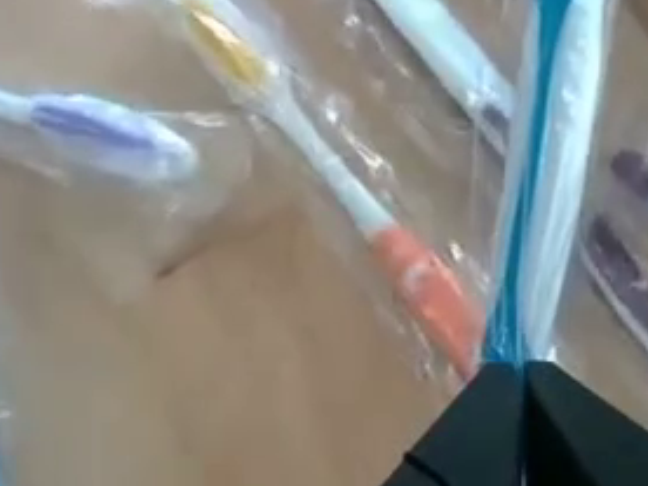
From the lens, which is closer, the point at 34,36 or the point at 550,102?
the point at 550,102

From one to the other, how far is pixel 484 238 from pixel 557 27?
0.175 feet

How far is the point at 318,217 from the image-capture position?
16.3cm

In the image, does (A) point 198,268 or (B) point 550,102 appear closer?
(B) point 550,102

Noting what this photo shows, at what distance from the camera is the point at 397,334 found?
0.157 metres

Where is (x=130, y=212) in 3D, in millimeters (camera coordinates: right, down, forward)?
(-38, -6, 166)

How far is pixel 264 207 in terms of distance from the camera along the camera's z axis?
164mm

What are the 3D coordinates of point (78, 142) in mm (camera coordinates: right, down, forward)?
(-48, -20, 167)

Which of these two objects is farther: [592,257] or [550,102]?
[592,257]

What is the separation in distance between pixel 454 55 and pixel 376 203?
3.6 cm

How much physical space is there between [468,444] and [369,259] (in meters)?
0.086

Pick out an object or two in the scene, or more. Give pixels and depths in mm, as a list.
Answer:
- blue-and-white wrapped toothbrush (557, 66): 114 mm

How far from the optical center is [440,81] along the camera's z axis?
0.537 ft

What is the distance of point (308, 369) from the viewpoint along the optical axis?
0.158 metres

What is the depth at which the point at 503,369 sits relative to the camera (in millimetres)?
99

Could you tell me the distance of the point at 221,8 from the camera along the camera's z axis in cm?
17.1

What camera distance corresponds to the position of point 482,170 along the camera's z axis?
0.159 m

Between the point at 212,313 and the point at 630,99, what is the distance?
102 mm
